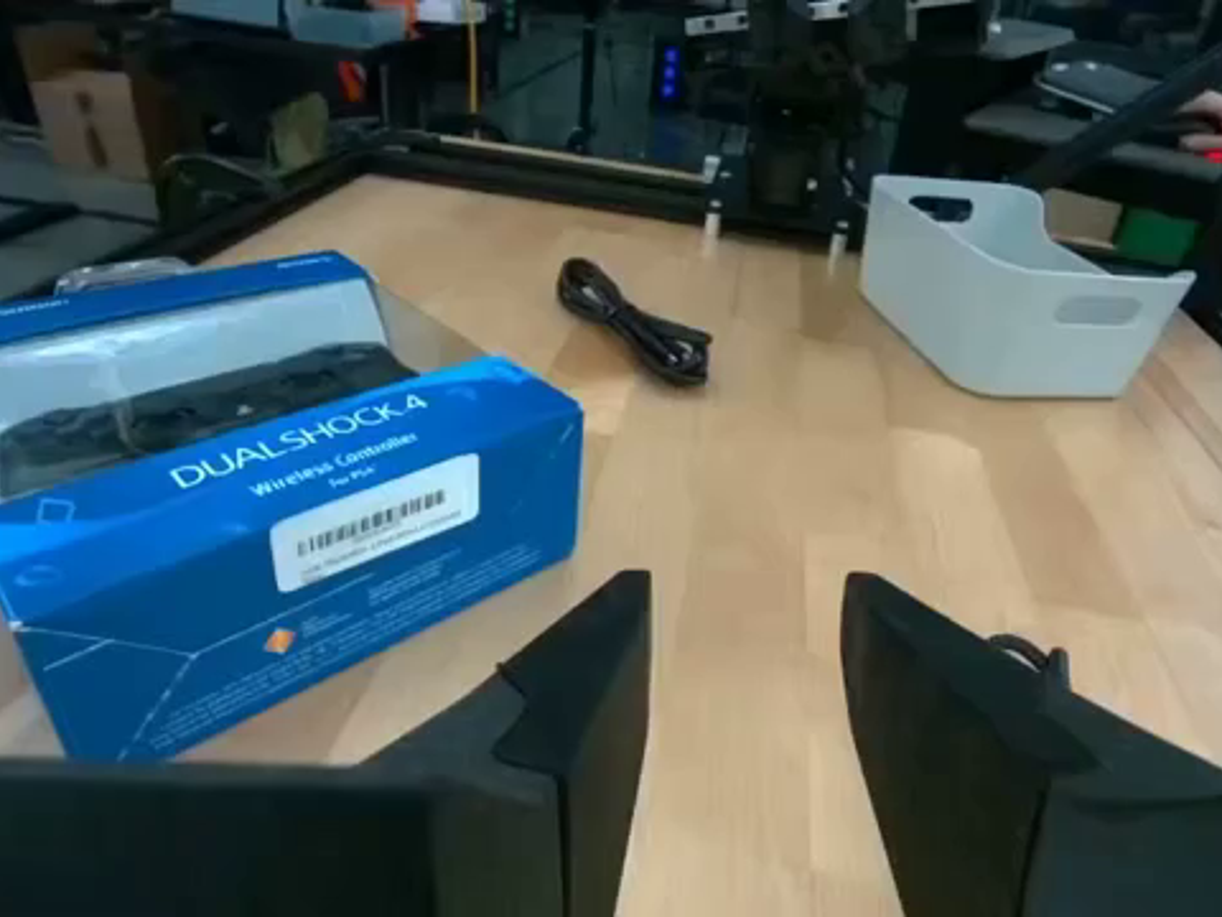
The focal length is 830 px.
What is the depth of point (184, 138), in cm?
309.2
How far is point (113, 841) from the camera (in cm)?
3.6
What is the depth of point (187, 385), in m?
0.308
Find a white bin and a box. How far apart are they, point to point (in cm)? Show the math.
White bin: at (1034, 327), depth ~ 46.6 cm
Box: at (210, 564), depth ~ 21.1 cm
Offset in the image plane ~ 34.1 cm
Depth offset = 46.6 - 21.1 = 25.5 cm
Total distance = sqrt(offset in the image plane**2 + depth offset**2) = sqrt(34.1**2 + 25.5**2) = 42.6 cm
